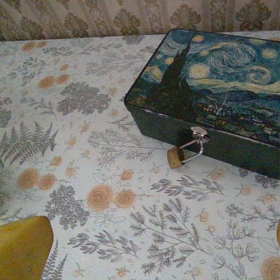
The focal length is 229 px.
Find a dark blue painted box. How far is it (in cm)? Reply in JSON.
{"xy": [236, 76], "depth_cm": 31.4}
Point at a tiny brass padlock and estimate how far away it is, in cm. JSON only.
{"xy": [175, 157], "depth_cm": 33.9}
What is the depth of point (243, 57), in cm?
32.9
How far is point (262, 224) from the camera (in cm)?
29.4
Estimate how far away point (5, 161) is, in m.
0.43
